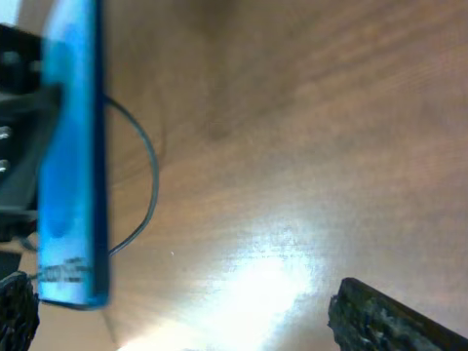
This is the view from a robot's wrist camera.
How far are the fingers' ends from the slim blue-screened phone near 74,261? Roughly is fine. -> 5 cm
